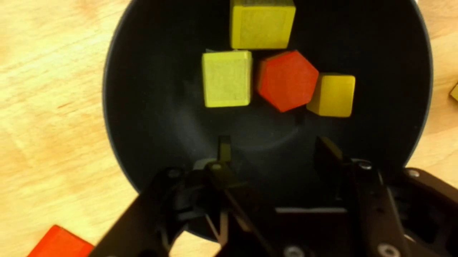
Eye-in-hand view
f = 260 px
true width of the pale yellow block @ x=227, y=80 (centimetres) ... 3
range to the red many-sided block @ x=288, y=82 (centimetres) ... 17
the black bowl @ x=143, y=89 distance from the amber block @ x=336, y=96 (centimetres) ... 12
